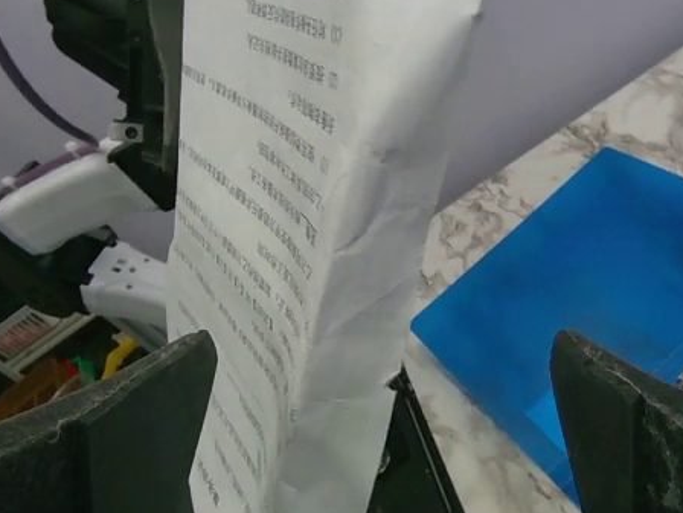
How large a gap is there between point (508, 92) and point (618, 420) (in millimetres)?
786

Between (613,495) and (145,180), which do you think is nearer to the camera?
(613,495)

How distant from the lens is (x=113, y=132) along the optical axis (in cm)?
31.0

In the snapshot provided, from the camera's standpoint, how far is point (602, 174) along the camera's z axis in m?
0.692

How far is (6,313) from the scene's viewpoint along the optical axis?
2557 mm

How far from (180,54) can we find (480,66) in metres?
0.615

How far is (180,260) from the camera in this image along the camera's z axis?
23.9cm

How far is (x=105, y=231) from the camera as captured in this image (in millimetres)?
613

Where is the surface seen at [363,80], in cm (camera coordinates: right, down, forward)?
(0.4, -3.1, 10.5)

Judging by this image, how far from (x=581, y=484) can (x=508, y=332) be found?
51.4cm

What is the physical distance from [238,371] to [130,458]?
8.3 centimetres

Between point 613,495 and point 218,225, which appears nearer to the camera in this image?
point 613,495

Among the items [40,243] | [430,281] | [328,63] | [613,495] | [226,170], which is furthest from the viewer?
[430,281]

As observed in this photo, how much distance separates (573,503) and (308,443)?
16.12 inches

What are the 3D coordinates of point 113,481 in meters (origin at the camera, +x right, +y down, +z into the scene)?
(-0.037, 0.037, 0.102)

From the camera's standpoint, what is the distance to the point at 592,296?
58.2 cm

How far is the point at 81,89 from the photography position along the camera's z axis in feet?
2.283

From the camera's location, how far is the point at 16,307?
2550mm

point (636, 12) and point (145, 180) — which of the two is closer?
point (145, 180)

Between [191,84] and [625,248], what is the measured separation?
0.521 m

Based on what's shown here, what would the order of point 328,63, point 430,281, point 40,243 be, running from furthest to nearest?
1. point 430,281
2. point 40,243
3. point 328,63

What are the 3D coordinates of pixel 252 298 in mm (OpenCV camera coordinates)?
(-25, 12, 172)

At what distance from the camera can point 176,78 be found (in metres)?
0.254
